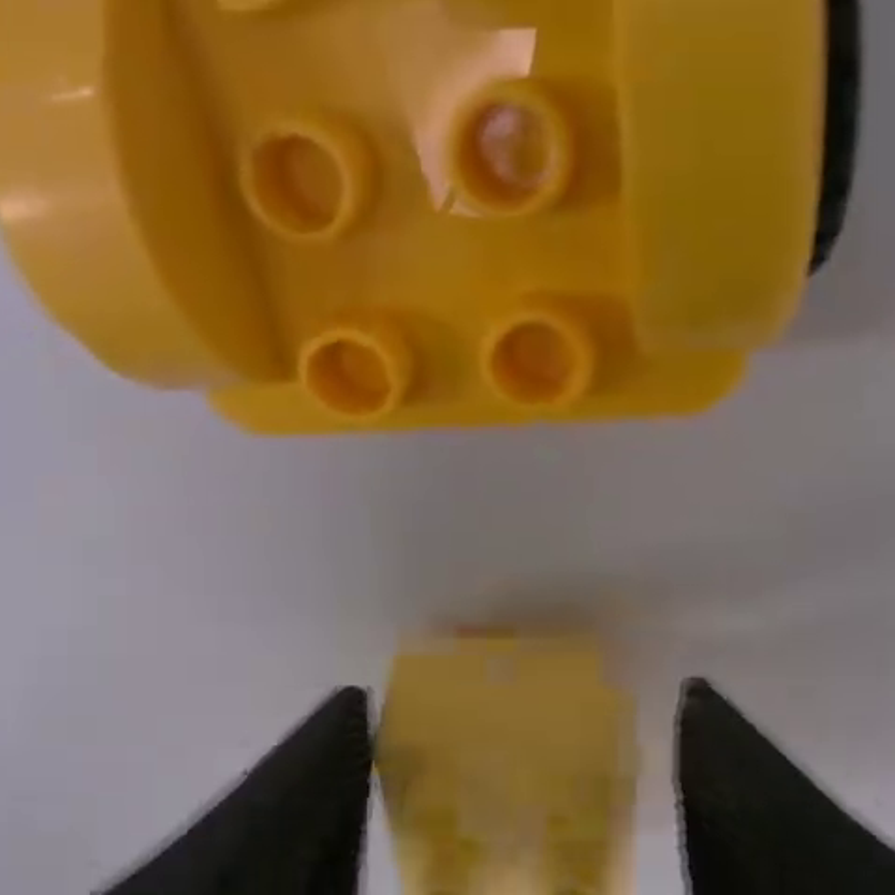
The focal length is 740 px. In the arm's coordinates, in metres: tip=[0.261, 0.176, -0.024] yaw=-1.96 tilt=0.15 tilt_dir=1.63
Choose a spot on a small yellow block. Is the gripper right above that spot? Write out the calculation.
Small yellow block: pixel (508, 764)
Going straight down, the gripper lands at: (524, 723)
Gap right in the picture ≈ 0.000 m
Gap up in the picture ≈ 0.005 m (as if seen from straight overhead; perspective puts the point's pixel below the landing spot)
Picture right, in the arm's axes = (cos(yaw), sin(yaw)) = (cos(-1.96), sin(-1.96)) = (-0.379, -0.925)
Picture up, in the arm's axes = (-sin(yaw), cos(yaw)) = (0.925, -0.379)
Move = gap right × picture right + gap up × picture up = 0.000 × (-0.379, -0.925) + 0.005 × (0.925, -0.379) = (0.005, -0.002) m
Target = tip + move = (0.261, 0.176) + (0.005, -0.002) = (0.266, 0.174) m
Distance to move = √(0.005² + (-0.002)²) = 0.005 m
Lined up (within 0.02 m)? 0.005 < 0.02, so yes
